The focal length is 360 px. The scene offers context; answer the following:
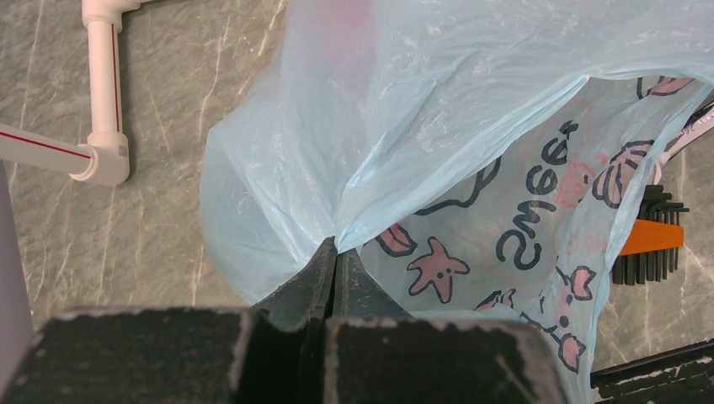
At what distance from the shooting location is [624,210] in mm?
211

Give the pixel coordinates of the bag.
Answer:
(330, 202)

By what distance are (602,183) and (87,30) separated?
0.478 m

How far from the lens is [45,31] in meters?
0.405

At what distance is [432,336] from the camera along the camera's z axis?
0.108ft

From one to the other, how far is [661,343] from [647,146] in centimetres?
16.7

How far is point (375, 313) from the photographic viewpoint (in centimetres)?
7.7

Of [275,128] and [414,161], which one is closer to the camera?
[414,161]

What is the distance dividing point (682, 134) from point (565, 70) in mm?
227

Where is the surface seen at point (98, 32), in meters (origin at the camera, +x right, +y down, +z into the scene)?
(-0.259, -0.172, 0.360)

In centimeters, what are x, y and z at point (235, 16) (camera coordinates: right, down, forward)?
(-12.4, -19.2, 36.9)

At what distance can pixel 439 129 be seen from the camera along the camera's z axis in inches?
5.79

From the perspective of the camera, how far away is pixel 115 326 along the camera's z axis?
0.109ft

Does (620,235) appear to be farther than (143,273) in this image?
No

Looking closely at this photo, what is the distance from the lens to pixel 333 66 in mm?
188

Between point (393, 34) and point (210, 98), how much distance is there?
0.841ft

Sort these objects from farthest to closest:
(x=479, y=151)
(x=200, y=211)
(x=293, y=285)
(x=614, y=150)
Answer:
(x=200, y=211)
(x=614, y=150)
(x=479, y=151)
(x=293, y=285)

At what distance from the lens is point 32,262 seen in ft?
1.223
